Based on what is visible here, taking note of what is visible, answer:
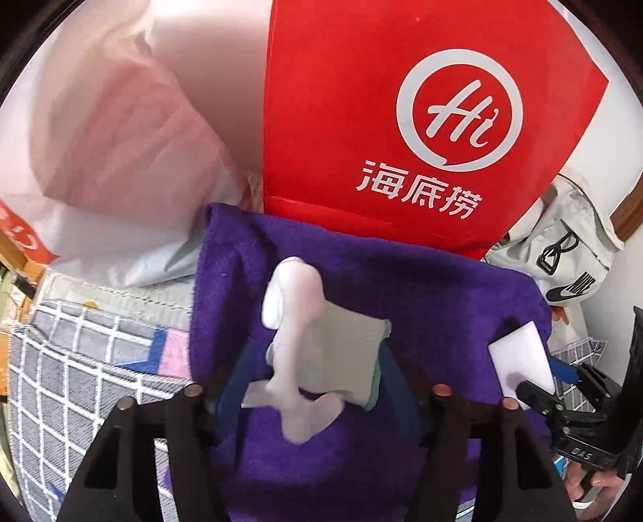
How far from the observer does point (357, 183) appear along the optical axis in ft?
0.514

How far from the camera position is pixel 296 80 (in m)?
0.097

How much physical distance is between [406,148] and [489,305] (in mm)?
193

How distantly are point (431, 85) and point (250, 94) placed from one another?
153mm

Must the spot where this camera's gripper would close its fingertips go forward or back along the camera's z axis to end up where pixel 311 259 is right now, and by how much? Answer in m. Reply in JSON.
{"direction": "forward", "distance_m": 0.065}

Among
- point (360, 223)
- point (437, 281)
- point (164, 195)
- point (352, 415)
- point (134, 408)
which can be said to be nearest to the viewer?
point (134, 408)

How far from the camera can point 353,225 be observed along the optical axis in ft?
0.627

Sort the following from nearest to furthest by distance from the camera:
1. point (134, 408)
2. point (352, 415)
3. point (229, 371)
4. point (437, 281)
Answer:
point (134, 408)
point (229, 371)
point (352, 415)
point (437, 281)

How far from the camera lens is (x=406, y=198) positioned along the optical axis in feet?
0.530

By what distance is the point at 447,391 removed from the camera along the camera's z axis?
7.2 centimetres

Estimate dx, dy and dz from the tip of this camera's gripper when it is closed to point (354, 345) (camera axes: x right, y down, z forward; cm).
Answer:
(2.7, 1.3, 4.2)

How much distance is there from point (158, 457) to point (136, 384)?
0.057 meters

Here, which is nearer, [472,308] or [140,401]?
[140,401]

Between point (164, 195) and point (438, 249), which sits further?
point (438, 249)

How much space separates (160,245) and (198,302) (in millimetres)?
47

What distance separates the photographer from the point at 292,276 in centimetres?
12.9

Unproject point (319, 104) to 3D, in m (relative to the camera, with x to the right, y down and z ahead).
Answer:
(0.001, -0.095, 0.110)

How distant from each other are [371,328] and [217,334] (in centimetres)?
11.0

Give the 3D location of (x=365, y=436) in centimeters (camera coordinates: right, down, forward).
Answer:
(3.4, 11.2, 14.7)

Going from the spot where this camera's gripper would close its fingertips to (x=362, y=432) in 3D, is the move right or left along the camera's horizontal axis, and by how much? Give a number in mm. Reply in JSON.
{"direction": "right", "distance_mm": 32}

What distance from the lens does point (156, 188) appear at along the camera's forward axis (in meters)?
0.109

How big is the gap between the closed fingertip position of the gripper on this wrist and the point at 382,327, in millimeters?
71

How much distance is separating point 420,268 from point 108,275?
0.254 m

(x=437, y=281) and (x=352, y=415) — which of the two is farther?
(x=437, y=281)

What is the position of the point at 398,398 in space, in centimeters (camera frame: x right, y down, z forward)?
(3.0, 4.4, 8.0)

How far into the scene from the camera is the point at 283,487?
11.8 cm

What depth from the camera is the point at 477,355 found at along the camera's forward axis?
0.631 feet
